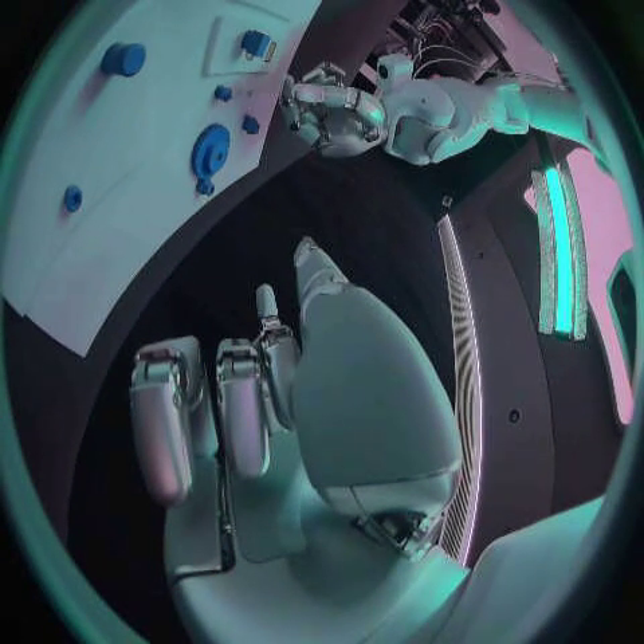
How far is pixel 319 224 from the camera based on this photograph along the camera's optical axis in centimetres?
96.6

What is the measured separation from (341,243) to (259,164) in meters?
0.73

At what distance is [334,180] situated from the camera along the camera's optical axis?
119.5 cm

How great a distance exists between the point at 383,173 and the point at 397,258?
3.566 ft

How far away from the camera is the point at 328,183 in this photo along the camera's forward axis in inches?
44.87

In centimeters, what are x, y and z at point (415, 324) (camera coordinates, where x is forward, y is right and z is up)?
(112.2, 66.7, -1.4)

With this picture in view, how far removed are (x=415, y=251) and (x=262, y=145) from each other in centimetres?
155.2

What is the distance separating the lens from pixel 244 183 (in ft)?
1.07

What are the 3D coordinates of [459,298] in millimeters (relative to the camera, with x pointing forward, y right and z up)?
(1460, 1414, 183)

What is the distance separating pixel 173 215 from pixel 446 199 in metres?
3.05

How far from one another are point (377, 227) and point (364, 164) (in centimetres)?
80.6

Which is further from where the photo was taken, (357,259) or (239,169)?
(357,259)

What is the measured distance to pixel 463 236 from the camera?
5.512 ft

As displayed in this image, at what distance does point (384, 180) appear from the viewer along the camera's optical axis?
166.1 centimetres

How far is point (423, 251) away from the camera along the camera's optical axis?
1.55 meters

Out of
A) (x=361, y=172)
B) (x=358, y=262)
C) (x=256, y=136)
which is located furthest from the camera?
(x=361, y=172)

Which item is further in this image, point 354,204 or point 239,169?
point 354,204

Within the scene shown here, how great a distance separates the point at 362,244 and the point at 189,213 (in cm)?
103.6

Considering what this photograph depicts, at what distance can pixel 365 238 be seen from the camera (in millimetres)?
1131

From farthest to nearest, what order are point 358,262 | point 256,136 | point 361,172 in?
point 361,172
point 358,262
point 256,136

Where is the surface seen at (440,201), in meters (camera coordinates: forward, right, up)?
(2.063, 1.814, 1.405)

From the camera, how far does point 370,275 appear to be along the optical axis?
1.04m

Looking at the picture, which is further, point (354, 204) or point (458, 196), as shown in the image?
point (458, 196)
